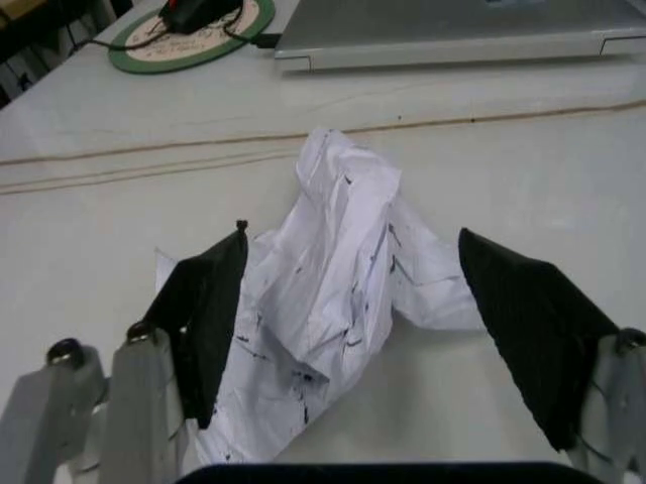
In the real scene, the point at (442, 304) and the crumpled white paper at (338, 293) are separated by 0.053 m, point to point.
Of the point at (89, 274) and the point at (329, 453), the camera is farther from the point at (89, 274).
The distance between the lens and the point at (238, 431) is 0.128 m.
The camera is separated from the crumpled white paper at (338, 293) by 0.131 m.
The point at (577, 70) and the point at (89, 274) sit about 0.373 m from each other.
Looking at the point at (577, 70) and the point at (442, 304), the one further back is the point at (577, 70).
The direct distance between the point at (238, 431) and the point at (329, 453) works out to 0.037 m.
